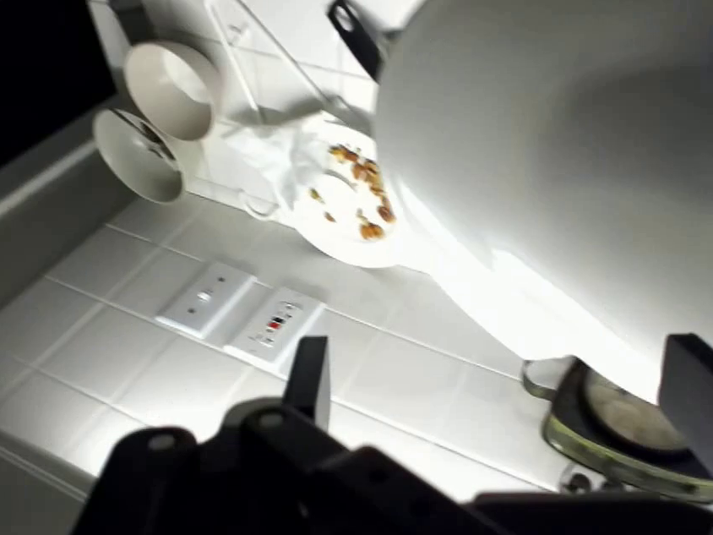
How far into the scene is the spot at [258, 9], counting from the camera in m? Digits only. 0.674
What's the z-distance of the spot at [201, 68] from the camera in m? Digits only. 0.726
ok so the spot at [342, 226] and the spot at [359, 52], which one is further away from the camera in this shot spot at [342, 226]
